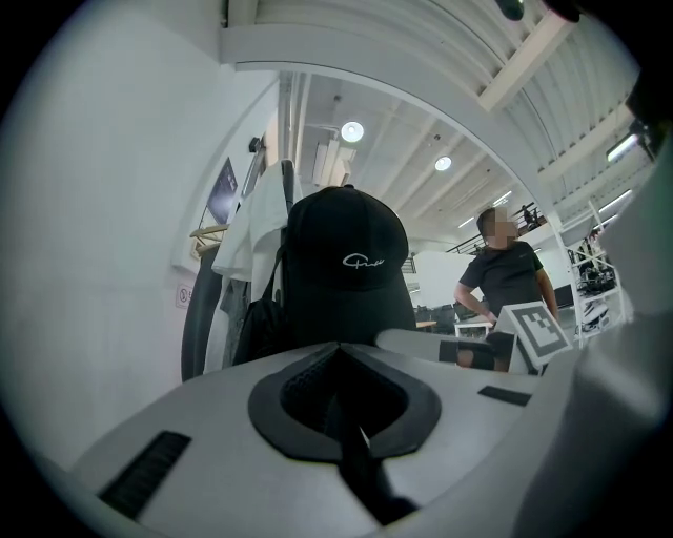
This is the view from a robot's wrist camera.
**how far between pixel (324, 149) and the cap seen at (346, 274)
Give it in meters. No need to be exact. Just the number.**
4.64

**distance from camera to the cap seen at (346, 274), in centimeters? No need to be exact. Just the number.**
18

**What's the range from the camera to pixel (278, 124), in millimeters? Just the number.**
2366

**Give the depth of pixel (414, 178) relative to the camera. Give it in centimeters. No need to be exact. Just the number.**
538

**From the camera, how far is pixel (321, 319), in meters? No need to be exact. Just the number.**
0.17

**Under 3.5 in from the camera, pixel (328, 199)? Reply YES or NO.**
NO.

